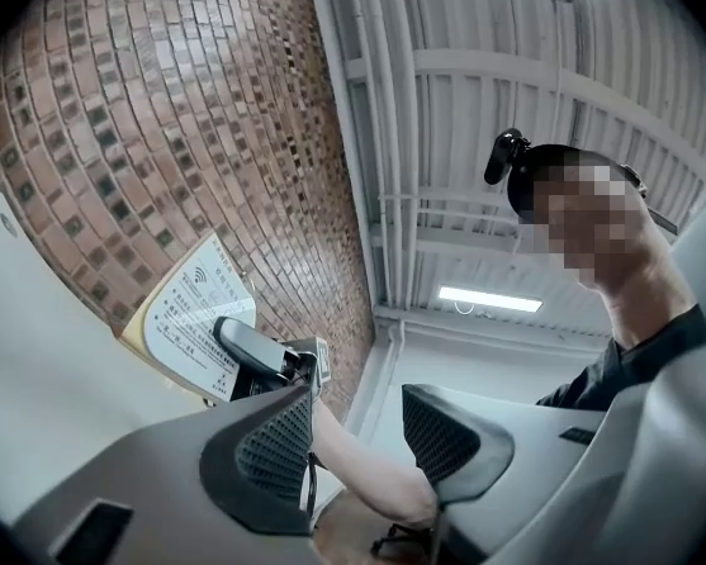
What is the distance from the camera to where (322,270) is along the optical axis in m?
1.29

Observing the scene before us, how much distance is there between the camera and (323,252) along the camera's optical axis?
1.27m

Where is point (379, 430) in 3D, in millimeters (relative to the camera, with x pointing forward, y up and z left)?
(2331, -2136, -376)

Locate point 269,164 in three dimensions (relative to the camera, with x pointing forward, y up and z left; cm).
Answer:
(71.4, 50.6, 35.6)

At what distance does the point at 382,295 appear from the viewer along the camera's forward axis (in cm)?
290.1

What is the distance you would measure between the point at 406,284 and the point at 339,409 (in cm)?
184.7

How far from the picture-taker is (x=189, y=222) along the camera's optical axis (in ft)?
1.58

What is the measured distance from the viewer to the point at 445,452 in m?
0.06

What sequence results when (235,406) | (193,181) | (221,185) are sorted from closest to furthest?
(235,406) → (193,181) → (221,185)

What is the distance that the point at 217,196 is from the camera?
1.803ft

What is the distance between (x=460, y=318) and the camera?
103.91 inches

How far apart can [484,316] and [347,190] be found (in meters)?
2.62

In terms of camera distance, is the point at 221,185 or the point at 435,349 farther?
the point at 435,349

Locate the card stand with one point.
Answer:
(193, 316)

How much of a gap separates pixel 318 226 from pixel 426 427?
1.18 meters

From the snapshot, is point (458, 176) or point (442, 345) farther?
point (442, 345)

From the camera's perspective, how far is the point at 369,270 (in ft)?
7.26

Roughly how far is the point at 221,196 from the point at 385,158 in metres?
1.24
